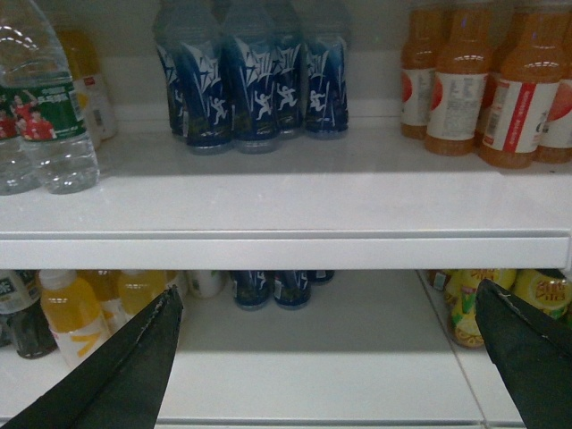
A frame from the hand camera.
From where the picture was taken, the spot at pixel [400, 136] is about 56.7 centimeters away.
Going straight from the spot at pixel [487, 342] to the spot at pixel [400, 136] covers 51.5 centimeters.
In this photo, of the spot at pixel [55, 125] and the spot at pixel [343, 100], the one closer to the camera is the spot at pixel [55, 125].
